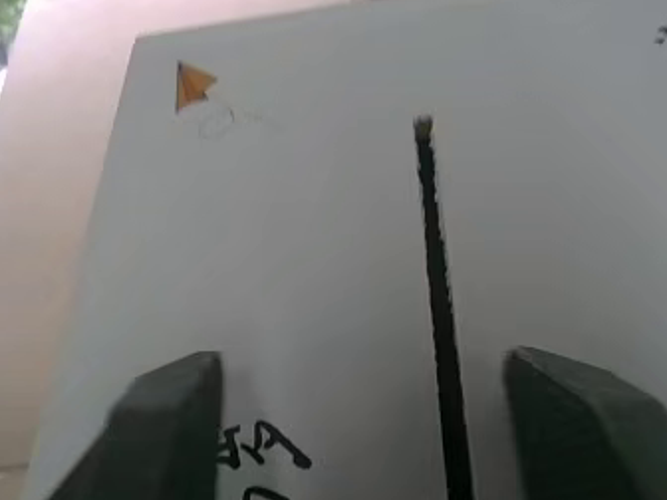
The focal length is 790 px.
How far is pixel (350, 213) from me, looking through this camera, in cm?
Estimated at 13.5 cm.

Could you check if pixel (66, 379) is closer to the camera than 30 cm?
yes

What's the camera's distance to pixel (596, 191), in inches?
Looks like 5.2 in.

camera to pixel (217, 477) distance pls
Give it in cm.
The depth is 9.5 cm.

